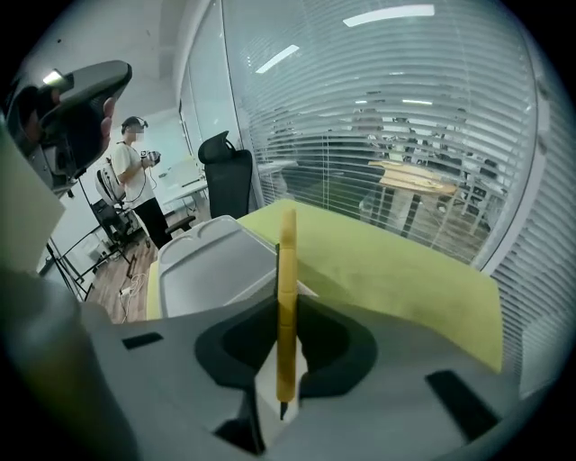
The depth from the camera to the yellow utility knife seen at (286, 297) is ten centimetres.
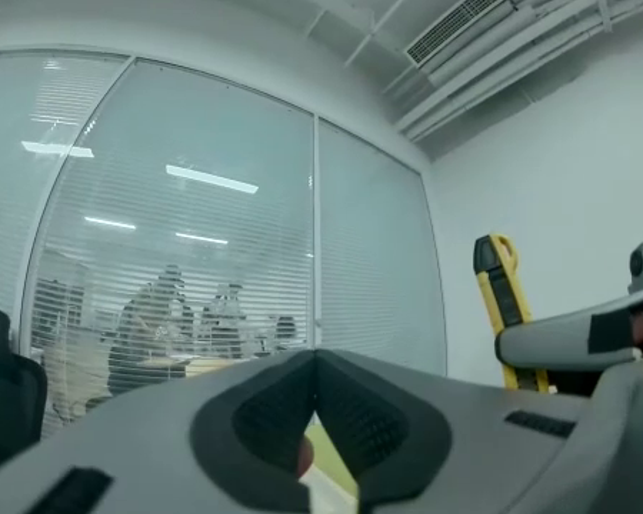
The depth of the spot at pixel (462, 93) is one hundred twenty-nine centimetres.
